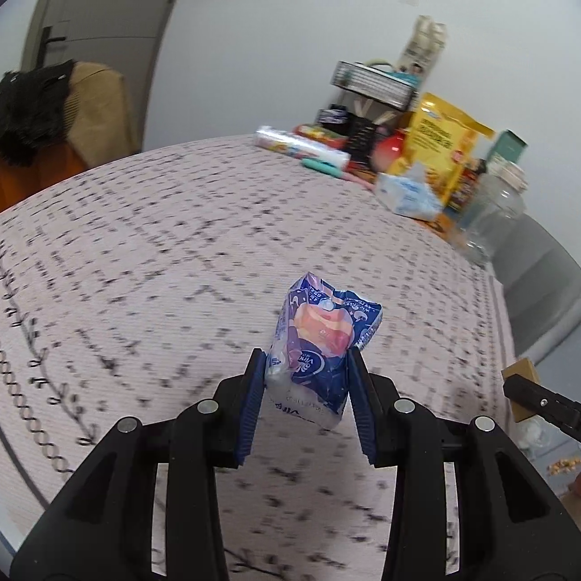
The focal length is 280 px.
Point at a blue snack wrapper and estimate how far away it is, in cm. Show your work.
Pixel: (322, 319)
Edges: (290, 414), (341, 290)
Size in pixels = sqrt((341 - 290)^2 + (414 - 290)^2) = 134 px
Actual size: about 6.5 cm
Depth = focal length * actual size / size in pixels = 280 * 6.5 / 134 = 13.6 cm
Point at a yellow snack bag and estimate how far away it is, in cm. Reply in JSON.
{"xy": [442, 136], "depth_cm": 55.5}
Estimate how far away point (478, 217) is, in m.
0.45
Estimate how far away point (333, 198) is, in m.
0.45
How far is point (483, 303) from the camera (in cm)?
39.1
